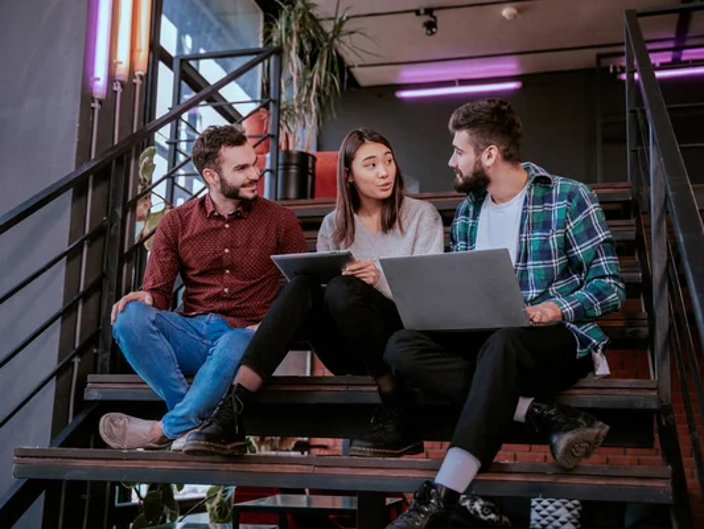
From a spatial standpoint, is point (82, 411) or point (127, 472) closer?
point (127, 472)

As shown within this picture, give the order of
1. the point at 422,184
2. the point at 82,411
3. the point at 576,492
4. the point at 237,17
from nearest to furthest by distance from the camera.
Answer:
the point at 576,492
the point at 82,411
the point at 237,17
the point at 422,184

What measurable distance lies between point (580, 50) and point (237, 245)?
503 cm

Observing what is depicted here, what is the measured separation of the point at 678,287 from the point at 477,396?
0.54 metres

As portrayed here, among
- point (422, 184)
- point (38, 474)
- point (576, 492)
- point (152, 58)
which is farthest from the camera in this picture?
point (422, 184)

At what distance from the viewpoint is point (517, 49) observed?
6.75m

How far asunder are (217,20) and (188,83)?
790 millimetres

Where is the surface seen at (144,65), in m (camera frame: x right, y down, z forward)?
(-0.77, -0.74, 3.02)

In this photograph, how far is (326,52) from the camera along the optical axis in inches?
182

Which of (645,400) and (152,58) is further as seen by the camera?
(152,58)

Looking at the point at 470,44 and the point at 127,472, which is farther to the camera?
the point at 470,44

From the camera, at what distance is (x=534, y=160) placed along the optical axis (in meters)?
6.97

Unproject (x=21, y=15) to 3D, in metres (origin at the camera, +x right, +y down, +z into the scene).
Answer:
(-1.18, -0.89, 2.90)

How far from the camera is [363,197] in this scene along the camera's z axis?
2.59 metres

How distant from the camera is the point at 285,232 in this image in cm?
263

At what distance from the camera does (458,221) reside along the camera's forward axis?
7.99 ft

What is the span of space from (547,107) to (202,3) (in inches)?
125

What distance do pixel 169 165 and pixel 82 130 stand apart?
1.74 meters

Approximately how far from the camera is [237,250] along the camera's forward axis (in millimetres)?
2556

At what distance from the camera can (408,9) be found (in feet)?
20.0

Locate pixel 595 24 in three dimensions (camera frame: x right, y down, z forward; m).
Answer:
(1.89, -1.86, 6.30)

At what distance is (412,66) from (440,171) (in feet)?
3.09

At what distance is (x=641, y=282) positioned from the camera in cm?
264
